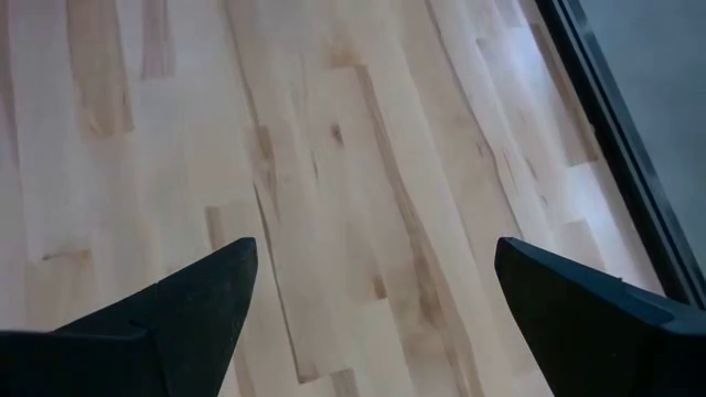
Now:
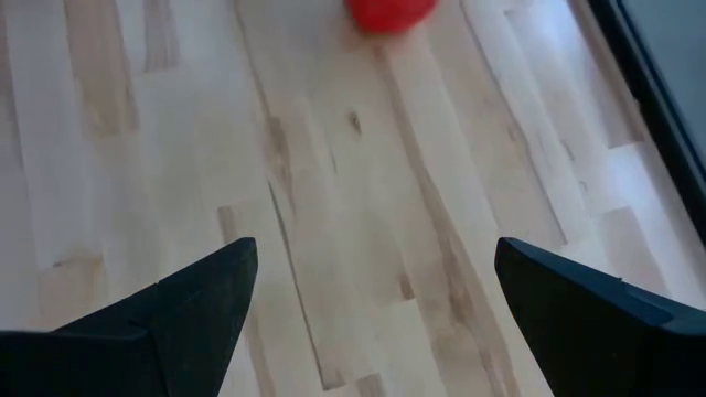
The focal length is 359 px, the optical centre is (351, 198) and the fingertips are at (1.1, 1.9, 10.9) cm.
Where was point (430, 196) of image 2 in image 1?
[404, 203]
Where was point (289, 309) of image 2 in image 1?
[269, 307]
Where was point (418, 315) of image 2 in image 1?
[390, 314]
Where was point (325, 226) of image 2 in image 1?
[307, 229]
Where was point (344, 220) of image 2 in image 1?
[324, 223]
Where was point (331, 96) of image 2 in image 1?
[316, 109]
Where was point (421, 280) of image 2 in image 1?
[394, 281]
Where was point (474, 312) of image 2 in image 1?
[442, 312]
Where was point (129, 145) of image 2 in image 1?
[123, 146]
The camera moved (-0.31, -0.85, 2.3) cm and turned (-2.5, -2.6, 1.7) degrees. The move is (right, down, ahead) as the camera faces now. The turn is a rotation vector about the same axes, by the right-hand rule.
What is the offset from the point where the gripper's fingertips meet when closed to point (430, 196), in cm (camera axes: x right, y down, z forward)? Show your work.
Same point in image 1: (404, 203)
Lens distortion: small, but the parallax is too slight for a reliable depth
Depth: about 30.7 cm
Right of the camera = (x - centre x) * depth / focal length = (430 - 351) * 30.7 / 359 = 6.8 cm
Down from the camera = (y - centre y) * depth / focal length = (196 - 198) * 30.7 / 359 = -0.2 cm
From the fingertips = (right, down, depth) - fingertips = (6.8, -0.2, 30.7) - (1.1, 1.9, 10.9) = (5.7, -2.1, 19.8) cm
Between the fingers? no
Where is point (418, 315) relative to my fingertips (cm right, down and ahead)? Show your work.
Same point in image 1: (390, 314)
Lens distortion: small
With the camera's turn undone = (390, 314) rotated by (2.5, 2.6, -1.7) degrees = (409, 296)
Disparity in y = 296 - 315 = -19 px
Pixels from centre = 296 - 198 = 98 px
Depth = (focal length * move down - pixels from centre * move ahead) / disparity = (359 * (-0.85) - 98 * 2.3) / (-19) = (-305.15 - 225.4) / (-19) = -530.55 / (-19) = 27.9 cm
Right of the camera = (x - centre x) * depth / focal length = (418 - 351) * 27.9 / 359 = 5.2 cm
Down from the camera = (y - centre y) * depth / focal length = (315 - 198) * 27.9 / 359 = 9.1 cm
From the fingertips = (right, down, depth) - fingertips = (5.2, 9.1, 27.9) - (1.1, 1.9, 10.9) = (4.1, 7.2, 17.0) cm
Between the fingers? no
